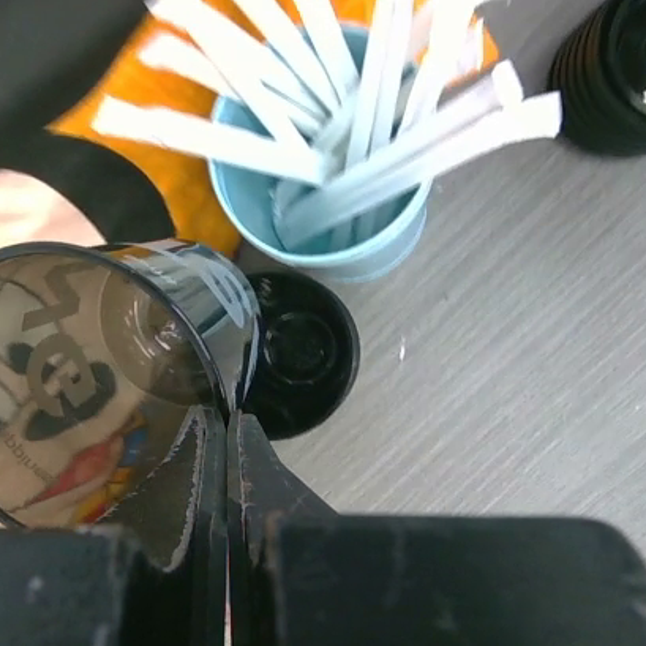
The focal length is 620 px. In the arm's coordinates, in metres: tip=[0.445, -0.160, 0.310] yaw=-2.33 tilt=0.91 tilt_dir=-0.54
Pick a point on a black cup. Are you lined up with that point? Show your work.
Black cup: at (308, 356)
Where the gripper would land, going straight down: (330, 376)
Error right in the picture: about -0.016 m
Error up in the picture: about 0.011 m
Picture right, in the arm's axes = (cos(yaw), sin(yaw)) = (cos(-2.33), sin(-2.33)) = (-0.688, -0.725)
Picture up, in the arm's axes = (-sin(yaw), cos(yaw)) = (0.725, -0.688)
Move = error right * picture right + error up * picture up = -0.016 * (-0.688, -0.725) + 0.011 * (0.725, -0.688) = (0.019, 0.004) m
Target = tip + move = (0.445, -0.160) + (0.019, 0.004) = (0.464, -0.156) m
Distance to move = sqrt(0.019^2 + 0.004^2) = 0.019 m
Lined up (within 0.02 m)? 0.019 < 0.02, so yes
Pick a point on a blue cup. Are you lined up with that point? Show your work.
Blue cup: at (242, 190)
Where the gripper would land, going straight down: (330, 376)
Error right in the picture: about -0.044 m
Error up in the picture: about 0.102 m
Picture right, in the arm's axes = (cos(yaw), sin(yaw)) = (cos(-2.33), sin(-2.33)) = (-0.688, -0.725)
Picture up, in the arm's axes = (-sin(yaw), cos(yaw)) = (0.725, -0.688)
Move = error right * picture right + error up * picture up = -0.044 * (-0.688, -0.725) + 0.102 * (0.725, -0.688) = (0.104, -0.038) m
Target = tip + move = (0.445, -0.160) + (0.104, -0.038) = (0.549, -0.198) m
Distance to move = sqrt(0.104^2 + (-0.038)^2) = 0.111 m
Lined up (within 0.02 m)? 0.111 >= 0.02, so no
